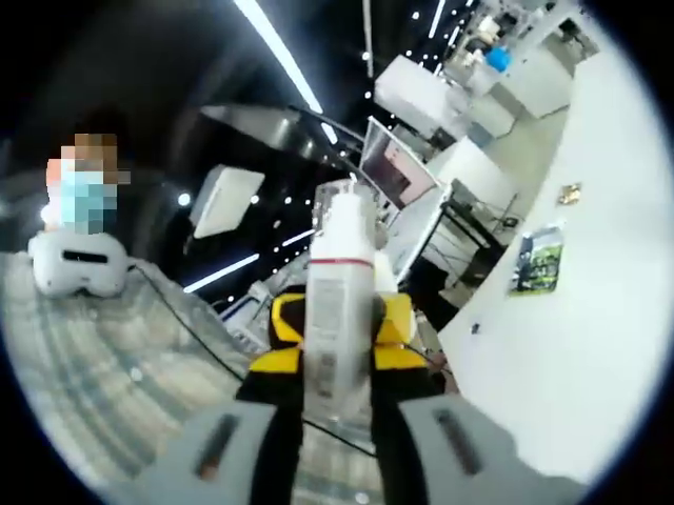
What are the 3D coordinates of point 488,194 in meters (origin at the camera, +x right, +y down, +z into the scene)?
(1.299, -0.489, 1.528)

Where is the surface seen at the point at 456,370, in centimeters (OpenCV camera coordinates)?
(21.4, 21.5, 30.9)

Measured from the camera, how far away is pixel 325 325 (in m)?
0.096

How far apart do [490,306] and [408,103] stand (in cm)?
444.9

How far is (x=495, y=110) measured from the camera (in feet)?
7.005

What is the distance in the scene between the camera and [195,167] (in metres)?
1.956

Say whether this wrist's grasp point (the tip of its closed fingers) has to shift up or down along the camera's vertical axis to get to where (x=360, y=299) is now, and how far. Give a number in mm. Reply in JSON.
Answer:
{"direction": "up", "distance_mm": 33}

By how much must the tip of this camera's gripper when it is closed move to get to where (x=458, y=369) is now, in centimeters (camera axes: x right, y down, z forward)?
(20.5, 15.7, 17.9)

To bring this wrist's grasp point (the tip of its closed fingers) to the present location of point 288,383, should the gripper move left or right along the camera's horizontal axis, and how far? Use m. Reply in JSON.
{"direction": "left", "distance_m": 0.030}

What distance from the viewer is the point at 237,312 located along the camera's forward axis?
193.94 inches

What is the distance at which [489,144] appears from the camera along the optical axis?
281.1 centimetres

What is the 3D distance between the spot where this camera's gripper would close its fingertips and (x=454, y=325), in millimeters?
387

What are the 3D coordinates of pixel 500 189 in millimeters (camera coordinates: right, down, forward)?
(1445, -539, 1499)

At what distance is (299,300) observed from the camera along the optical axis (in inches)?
4.15

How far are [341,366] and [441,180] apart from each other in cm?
182.9

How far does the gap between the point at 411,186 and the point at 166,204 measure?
98.65 inches

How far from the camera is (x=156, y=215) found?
181.7 centimetres

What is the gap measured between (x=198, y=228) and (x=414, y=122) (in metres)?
4.479

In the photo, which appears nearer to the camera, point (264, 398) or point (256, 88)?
point (264, 398)

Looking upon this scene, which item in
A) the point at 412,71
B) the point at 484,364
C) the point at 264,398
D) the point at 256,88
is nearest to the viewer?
the point at 264,398

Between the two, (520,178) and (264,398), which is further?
(520,178)

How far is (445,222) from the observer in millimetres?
1638

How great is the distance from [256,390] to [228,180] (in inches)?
100.72

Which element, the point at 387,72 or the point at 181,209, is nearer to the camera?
the point at 181,209

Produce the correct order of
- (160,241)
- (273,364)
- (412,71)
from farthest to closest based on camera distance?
(412,71) → (160,241) → (273,364)

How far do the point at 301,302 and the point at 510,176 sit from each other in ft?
8.645

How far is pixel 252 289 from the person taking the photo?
5275 mm
